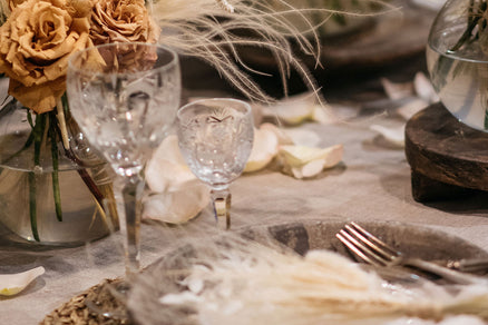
### Edge to edge, how wide is the crystal wine glass @ (x=126, y=119)? In m, please. Answer in a sentence.
Measured across, the crystal wine glass @ (x=126, y=119) comes to 0.07 m.

### Report the longest visible dimension of the crystal wine glass @ (x=126, y=119). In m, please. Answer in a sentence.
A ruler laid along the crystal wine glass @ (x=126, y=119) would read about 0.18 m.

### Estimate the distance between the camera and the crystal wine glass @ (x=126, y=119). In m, please. Answer in a sentence.
The camera sees the crystal wine glass @ (x=126, y=119) at a depth of 1.39 m.

### At what distance from the camera does the silver fork @ (x=446, y=268) appear? In m, please. Answer in a sentence.
The silver fork @ (x=446, y=268) sits 1.42 m from the camera.

